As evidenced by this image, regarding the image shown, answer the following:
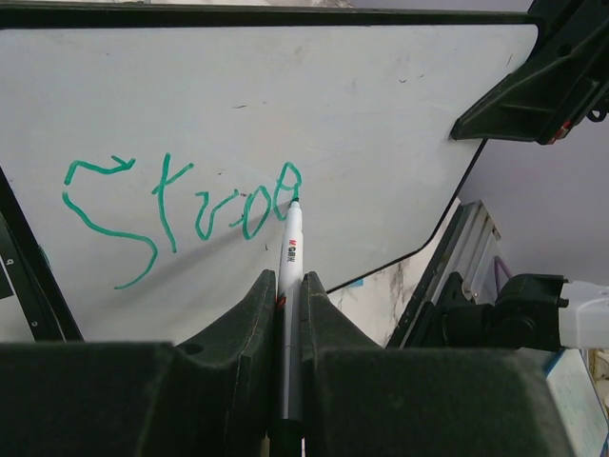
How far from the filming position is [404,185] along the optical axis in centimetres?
26.6

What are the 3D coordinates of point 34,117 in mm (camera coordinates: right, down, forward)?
(-83, -35, 113)

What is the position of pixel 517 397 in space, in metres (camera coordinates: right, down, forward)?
(0.018, 0.014, 0.032)

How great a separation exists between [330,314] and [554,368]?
32.02 inches

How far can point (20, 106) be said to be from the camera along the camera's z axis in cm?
10.9

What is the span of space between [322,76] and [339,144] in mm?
43

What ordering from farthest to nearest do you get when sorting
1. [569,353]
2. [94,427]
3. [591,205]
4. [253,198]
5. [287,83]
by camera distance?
[569,353]
[591,205]
[253,198]
[287,83]
[94,427]

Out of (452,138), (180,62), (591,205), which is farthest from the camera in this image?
(591,205)

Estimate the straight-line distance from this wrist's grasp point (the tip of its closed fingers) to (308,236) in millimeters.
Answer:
93

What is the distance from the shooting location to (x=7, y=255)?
19.5 cm

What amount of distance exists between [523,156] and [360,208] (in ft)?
1.66

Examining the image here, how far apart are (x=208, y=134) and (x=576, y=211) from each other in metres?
0.69

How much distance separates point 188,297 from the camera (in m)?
0.21

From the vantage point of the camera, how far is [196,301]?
0.22 meters

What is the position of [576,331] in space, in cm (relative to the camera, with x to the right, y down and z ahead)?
(27.5, 10.1, 37.6)

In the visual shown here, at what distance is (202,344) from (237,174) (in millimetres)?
107

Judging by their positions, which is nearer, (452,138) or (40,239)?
(40,239)

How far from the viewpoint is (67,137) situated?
4.78 inches

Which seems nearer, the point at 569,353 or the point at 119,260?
the point at 119,260

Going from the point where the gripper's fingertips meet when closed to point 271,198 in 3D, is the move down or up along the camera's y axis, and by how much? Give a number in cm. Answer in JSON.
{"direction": "up", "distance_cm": 3.7}

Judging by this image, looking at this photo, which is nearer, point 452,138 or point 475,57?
point 475,57

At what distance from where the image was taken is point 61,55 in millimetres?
106

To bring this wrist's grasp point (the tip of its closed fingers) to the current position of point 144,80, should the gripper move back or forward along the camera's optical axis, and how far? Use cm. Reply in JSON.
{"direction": "back", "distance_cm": 2.6}

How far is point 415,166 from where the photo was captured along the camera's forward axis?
0.840ft

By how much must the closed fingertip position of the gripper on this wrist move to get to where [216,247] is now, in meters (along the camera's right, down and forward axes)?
(-0.042, -0.011, 0.049)

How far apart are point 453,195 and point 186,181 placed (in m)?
0.25

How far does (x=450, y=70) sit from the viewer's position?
0.21 m
